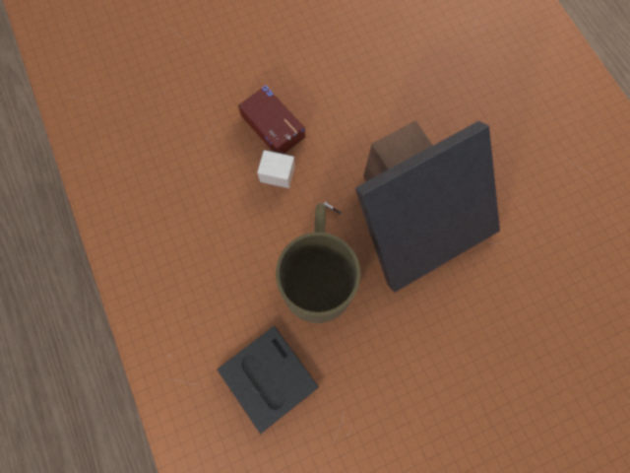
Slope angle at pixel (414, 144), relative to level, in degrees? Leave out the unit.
0
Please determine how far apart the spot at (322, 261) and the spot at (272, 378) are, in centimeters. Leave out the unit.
12.3
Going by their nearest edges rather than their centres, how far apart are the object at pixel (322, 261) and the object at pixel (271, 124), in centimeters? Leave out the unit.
8.2
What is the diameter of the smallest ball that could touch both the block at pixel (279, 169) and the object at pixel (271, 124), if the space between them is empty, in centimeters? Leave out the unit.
0.5
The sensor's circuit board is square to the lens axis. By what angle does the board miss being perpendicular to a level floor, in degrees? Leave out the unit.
75
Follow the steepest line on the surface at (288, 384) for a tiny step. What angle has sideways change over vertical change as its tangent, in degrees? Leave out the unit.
90
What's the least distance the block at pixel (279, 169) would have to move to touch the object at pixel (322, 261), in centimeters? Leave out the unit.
4.8
